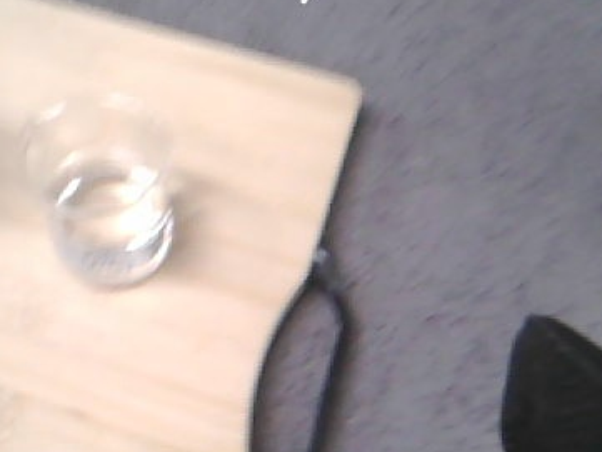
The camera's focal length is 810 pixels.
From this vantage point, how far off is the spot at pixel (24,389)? roughly 0.275 metres
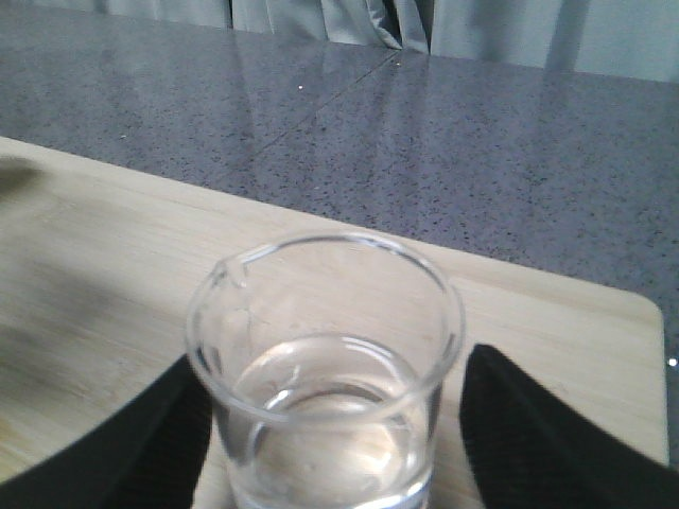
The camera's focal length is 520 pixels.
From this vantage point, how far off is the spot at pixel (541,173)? roughly 0.300 metres
